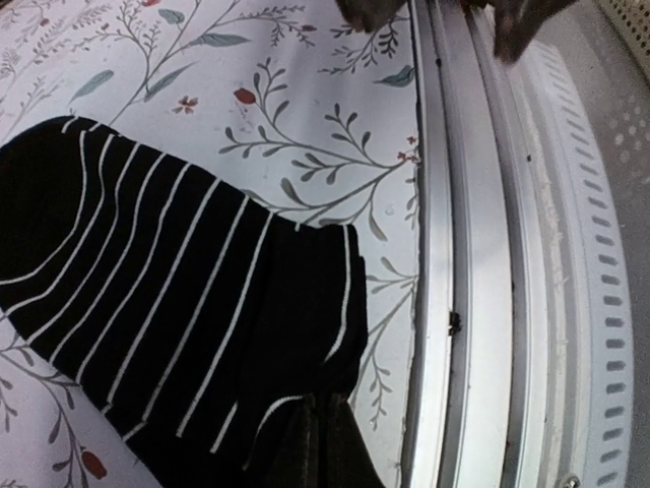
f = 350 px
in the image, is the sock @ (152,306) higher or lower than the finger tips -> The sock @ (152,306) is higher in the image.
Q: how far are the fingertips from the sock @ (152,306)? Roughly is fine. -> The sock @ (152,306) is 6 cm away.
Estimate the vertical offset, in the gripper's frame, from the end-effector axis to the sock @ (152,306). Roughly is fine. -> The gripper should go 3 cm up.
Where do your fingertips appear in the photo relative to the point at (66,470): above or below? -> In the photo, the fingertips are above the point at (66,470).
